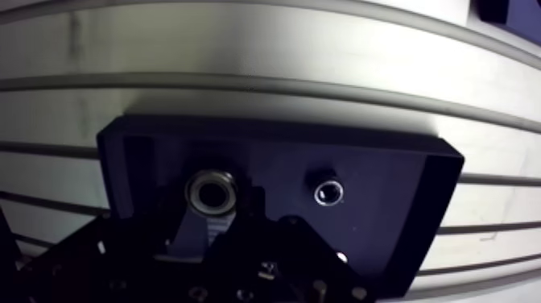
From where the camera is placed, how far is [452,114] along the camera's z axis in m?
0.179

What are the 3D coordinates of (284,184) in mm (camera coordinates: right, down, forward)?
(11, 15, 190)

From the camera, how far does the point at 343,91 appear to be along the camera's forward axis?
174 millimetres

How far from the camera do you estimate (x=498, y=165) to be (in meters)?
0.193

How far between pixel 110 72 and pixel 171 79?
0.126 ft

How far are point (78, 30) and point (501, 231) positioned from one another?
1.237 ft

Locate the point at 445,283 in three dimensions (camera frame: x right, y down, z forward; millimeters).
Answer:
(178, 123, 253)

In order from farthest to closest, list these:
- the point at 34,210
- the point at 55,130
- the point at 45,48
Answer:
the point at 34,210 → the point at 55,130 → the point at 45,48

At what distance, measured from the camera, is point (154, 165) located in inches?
7.22

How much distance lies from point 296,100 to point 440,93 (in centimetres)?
9.3

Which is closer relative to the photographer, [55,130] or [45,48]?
[45,48]

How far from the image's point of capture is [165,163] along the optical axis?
0.603ft

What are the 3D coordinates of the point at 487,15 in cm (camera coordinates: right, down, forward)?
(13.6, -8.9, 13.9)

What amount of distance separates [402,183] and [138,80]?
17.9 centimetres

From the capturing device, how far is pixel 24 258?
0.236 meters

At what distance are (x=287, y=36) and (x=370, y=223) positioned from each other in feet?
0.447

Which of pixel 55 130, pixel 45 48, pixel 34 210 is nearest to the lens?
pixel 45 48

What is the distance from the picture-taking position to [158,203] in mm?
145

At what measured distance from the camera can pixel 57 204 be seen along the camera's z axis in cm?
20.8

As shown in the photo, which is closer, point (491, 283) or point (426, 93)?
point (426, 93)

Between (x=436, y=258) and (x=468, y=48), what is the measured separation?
178mm

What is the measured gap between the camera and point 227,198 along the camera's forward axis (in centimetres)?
17.5
